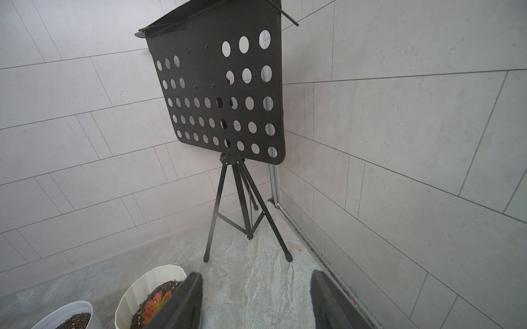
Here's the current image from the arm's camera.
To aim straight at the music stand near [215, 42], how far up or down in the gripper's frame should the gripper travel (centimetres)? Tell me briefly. Jog 13.9cm up.
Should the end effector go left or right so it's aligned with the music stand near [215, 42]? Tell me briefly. Left, no doubt.
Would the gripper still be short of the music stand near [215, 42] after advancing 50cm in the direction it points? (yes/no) No.
